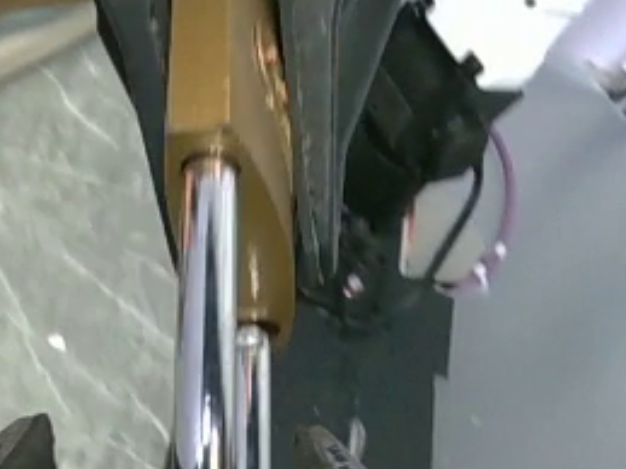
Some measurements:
**Question:** What's the additional depth of the point at 339,433 compared with the point at 225,129?
**Answer:** 40.6 centimeters

**Question:** Please determine how far apart the point at 158,158 and the point at 450,221 are.
**Answer:** 53.5 centimeters

**Question:** Judge whether the point at 450,221 lies more than 100 centimeters away from the camera.
**Answer:** No

**Question:** Does the point at 375,35 lie beyond 40 centimeters of the camera?
**Answer:** No

**Question:** how far is it the point at 225,129 to the point at 194,15
**Answer:** 2.1 centimeters

**Question:** Depth of the point at 254,240 from the viewer?
**Answer:** 13.6 centimeters

**Question:** How far from the camera would you say the point at 194,15 is?
**Answer:** 13.8 centimeters

